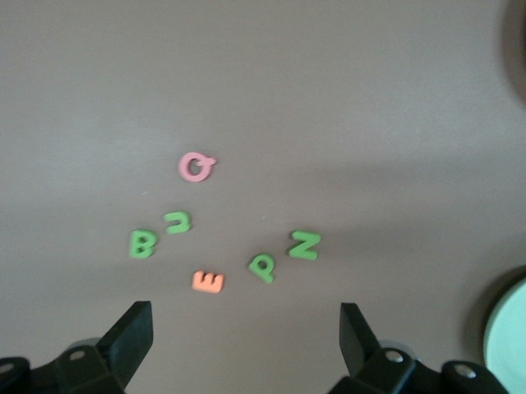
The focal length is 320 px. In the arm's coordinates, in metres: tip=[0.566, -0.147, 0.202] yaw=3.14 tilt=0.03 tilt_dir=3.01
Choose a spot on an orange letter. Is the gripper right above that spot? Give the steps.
Orange letter: at (209, 282)
Going straight down, the gripper lands at: (250, 238)
Error right in the picture ≈ -0.049 m
Error up in the picture ≈ -0.049 m
Picture right, in the arm's axes = (cos(yaw), sin(yaw)) = (cos(3.14), sin(3.14)) = (-1.000, 0.002)
Picture up, in the arm's axes = (-sin(yaw), cos(yaw)) = (-0.002, -1.000)
Move = error right * picture right + error up * picture up = -0.049 * (-1.000, 0.002) + (-0.049) * (-0.002, -1.000) = (0.049, 0.049) m
New position = tip + move = (0.566, -0.147) + (0.049, 0.049) = (0.615, -0.098) m
Distance to move = sqrt(0.049^2 + 0.049^2) = 0.069 m
Lined up (within 0.02 m)? 0.069 >= 0.02, so no
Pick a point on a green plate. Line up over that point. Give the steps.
Green plate: at (505, 336)
Going straight down, the gripper lands at: (250, 238)
Error right in the picture ≈ 0.308 m
Error up in the picture ≈ -0.132 m
Picture right, in the arm's axes = (cos(yaw), sin(yaw)) = (cos(3.14), sin(3.14)) = (-1.000, 0.002)
Picture up, in the arm's axes = (-sin(yaw), cos(yaw)) = (-0.002, -1.000)
Move = error right * picture right + error up * picture up = 0.308 * (-1.000, 0.002) + (-0.132) * (-0.002, -1.000) = (-0.308, 0.133) m
New position = tip + move = (0.566, -0.147) + (-0.308, 0.133) = (0.258, -0.014) m
Distance to move = sqrt((-0.308)^2 + 0.133^2) = 0.335 m
Already lined up (within 0.02 m)? 0.335 >= 0.02, so no
